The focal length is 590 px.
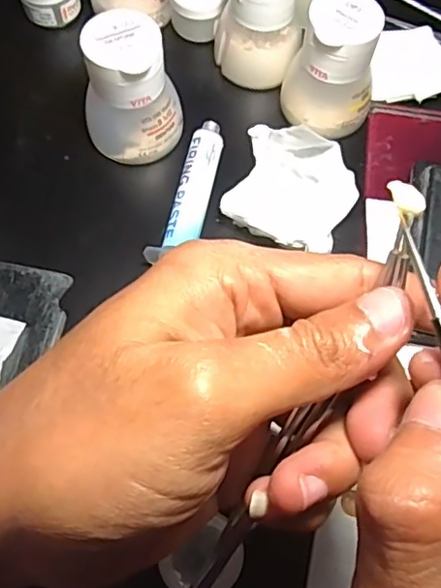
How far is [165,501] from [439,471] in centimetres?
5.8

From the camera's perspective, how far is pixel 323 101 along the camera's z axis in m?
0.32

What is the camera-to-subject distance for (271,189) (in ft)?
0.98

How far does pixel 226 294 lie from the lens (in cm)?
15.5

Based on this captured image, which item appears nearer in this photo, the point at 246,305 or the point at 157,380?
the point at 157,380

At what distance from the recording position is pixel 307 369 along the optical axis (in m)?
0.14

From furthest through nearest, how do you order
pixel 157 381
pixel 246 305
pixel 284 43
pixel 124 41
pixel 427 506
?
pixel 284 43, pixel 124 41, pixel 246 305, pixel 157 381, pixel 427 506

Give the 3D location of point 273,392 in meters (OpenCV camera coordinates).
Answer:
(0.013, 0.023, 0.137)

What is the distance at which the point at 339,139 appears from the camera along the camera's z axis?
0.33 meters

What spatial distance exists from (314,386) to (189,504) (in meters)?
0.04

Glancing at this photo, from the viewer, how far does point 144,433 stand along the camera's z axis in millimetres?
126

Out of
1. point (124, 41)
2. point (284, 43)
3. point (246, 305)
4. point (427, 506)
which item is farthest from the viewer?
point (284, 43)

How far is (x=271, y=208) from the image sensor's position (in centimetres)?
29.6

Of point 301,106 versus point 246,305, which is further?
point 301,106

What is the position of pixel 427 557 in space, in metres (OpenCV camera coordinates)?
(0.040, 0.050, 0.110)

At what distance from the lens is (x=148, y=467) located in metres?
0.12

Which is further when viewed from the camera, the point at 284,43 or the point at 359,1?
the point at 284,43

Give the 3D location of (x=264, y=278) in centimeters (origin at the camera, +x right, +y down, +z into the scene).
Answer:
(1.2, -0.4, 16.0)

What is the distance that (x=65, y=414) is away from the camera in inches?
5.26

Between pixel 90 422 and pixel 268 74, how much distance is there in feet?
0.85

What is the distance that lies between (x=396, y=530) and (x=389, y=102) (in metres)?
0.28

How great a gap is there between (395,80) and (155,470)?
292 mm

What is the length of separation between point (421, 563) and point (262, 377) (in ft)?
0.16
